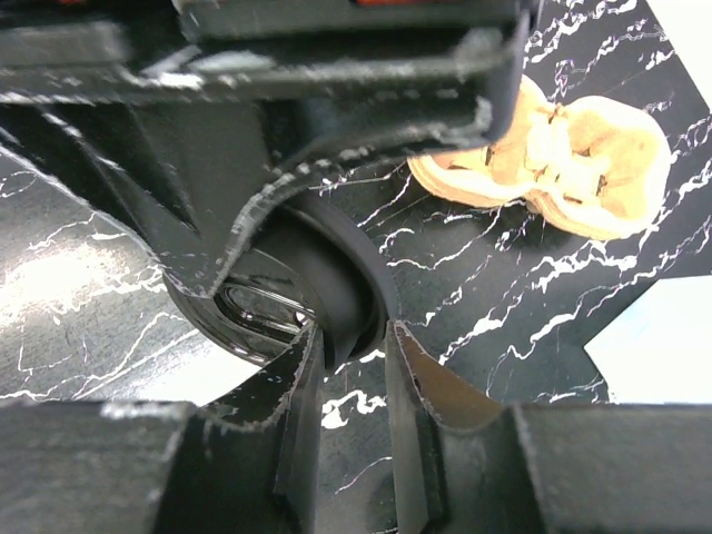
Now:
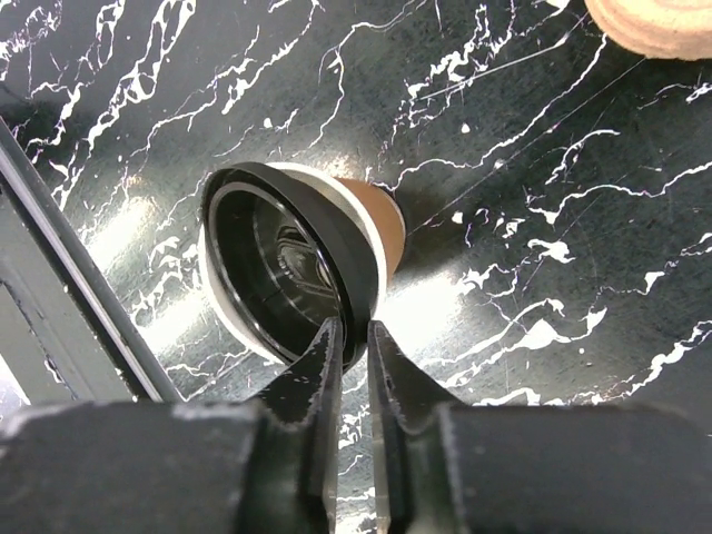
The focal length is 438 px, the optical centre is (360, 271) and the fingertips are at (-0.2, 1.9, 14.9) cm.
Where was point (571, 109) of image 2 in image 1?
[390, 214]
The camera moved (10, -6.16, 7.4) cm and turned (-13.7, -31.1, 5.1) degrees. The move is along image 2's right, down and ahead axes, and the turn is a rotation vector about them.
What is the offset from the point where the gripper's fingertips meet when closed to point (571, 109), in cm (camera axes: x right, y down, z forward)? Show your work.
In image 1: (390, 214)
Lens distortion: small
With the camera's turn undone = (390, 214) rotated by (13.7, 31.1, -5.1) degrees = (668, 56)
Parallax in x = 668 - 571 = 97 px
Pixels from centre = 668 - 360 = 308 px
Depth = (focal length · move right - pixels from centre · move ahead) / parallax = (438 · 10 - 308 · 7.4) / 97 = (4380 - 2279.2) / 97 = 2100.8 / 97 = 21.7 cm
Right of the camera = (x - centre x) · depth / focal length = (571 - 360) · 21.7 / 438 = 10.5 cm
Down from the camera = (y - centre y) · depth / focal length = (109 - 271) · 21.7 / 438 = -8.0 cm
Offset = (right, down, depth) - fingertips = (10.5, -8.0, 21.7) - (-0.2, 1.9, 14.9) = (10.7, -9.9, 6.8) cm
Between the fingers? no
